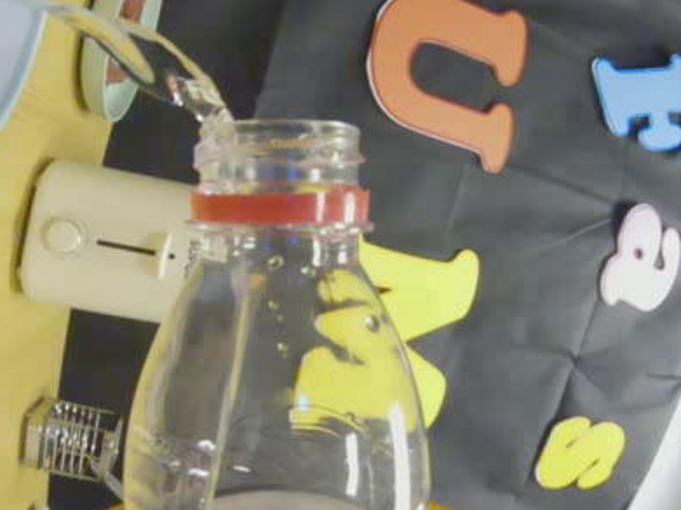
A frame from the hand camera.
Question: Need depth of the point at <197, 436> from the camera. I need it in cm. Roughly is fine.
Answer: The depth is 9 centimeters.

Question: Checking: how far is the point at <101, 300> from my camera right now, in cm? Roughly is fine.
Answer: I'd say 41 centimeters.

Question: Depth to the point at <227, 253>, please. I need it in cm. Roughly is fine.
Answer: About 9 centimeters from the camera.

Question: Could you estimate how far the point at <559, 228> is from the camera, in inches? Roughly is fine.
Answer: 41 inches from the camera.

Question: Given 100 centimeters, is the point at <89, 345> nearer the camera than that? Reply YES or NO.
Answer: YES

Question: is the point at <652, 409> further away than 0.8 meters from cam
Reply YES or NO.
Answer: YES

